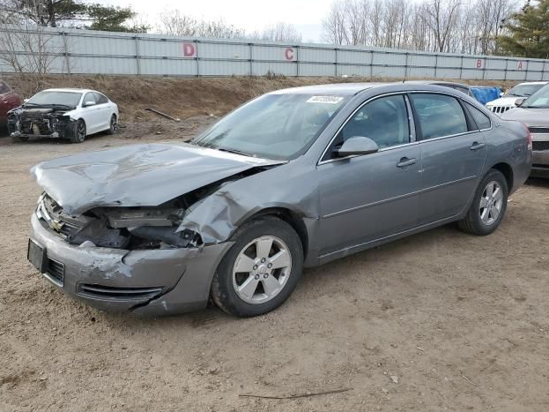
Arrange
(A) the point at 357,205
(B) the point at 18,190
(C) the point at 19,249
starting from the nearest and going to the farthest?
(A) the point at 357,205, (C) the point at 19,249, (B) the point at 18,190

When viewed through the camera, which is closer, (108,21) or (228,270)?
(228,270)

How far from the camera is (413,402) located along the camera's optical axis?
101 inches

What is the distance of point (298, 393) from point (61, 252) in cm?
174

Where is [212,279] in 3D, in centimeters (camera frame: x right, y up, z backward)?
(-40, -48, -320)

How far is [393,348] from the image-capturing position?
3.10 meters

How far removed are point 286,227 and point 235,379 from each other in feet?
3.78

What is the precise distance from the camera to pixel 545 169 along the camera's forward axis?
303 inches

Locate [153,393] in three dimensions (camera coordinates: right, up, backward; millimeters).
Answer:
(-653, -1011, -2644)

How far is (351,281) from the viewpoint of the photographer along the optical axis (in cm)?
411

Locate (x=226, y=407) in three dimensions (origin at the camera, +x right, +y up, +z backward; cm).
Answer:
(-25, -104, -253)

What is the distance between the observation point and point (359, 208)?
392cm

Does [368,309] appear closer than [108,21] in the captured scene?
Yes

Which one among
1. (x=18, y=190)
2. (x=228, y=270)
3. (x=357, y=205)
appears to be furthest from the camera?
(x=18, y=190)

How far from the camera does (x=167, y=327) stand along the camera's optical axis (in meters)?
3.32

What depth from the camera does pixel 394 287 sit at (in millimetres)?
4023

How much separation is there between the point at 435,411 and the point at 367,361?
53cm

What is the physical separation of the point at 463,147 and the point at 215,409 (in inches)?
140

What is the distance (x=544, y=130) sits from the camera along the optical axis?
769cm

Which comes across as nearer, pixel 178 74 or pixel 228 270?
pixel 228 270

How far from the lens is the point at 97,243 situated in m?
3.14

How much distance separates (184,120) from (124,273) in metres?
18.2

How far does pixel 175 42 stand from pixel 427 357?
26120 mm
